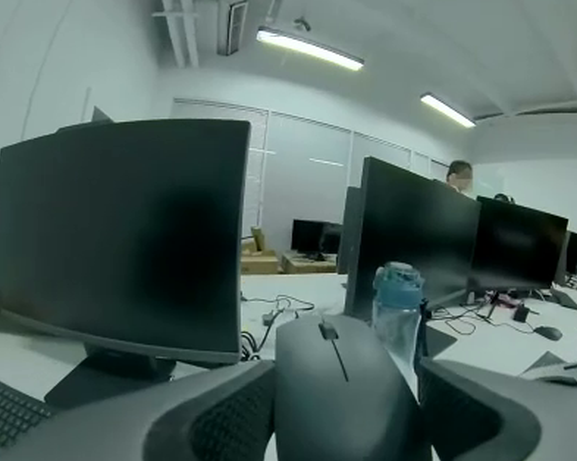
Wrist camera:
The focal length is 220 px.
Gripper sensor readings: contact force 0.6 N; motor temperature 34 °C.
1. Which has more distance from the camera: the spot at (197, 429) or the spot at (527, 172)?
the spot at (527, 172)
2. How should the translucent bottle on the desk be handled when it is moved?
Grip its body gently and keep it upright.
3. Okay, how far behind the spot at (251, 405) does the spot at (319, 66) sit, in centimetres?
269.9 centimeters
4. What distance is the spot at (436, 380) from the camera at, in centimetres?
5.7 centimeters
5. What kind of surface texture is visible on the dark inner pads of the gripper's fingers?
The dark pads have a fine, regular texture of small raised dots or bumps.
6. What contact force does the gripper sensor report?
0.6 N
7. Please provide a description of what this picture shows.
The picture shows an office with black monitors, cables and a translucent blue bottle on white desks, seen from behind a gripper holding a grey computer mouse, with a person in the background.
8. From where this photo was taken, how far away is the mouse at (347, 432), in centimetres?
5.3 centimeters
